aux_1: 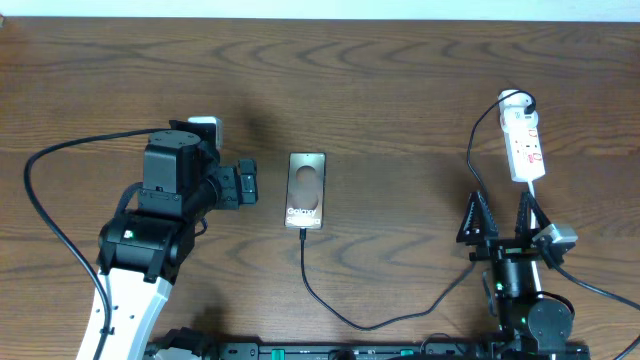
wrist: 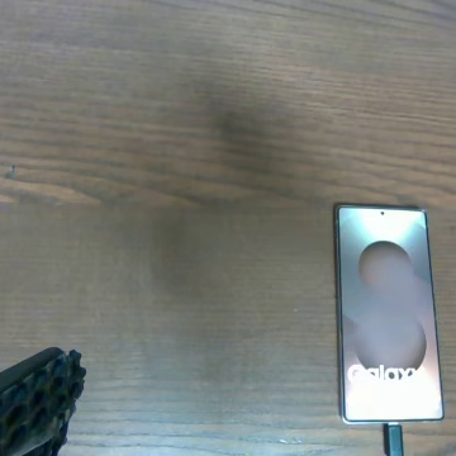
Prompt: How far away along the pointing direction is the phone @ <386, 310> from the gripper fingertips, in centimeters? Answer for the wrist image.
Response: 18.5cm

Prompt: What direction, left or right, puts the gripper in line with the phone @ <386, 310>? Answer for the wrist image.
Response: Right

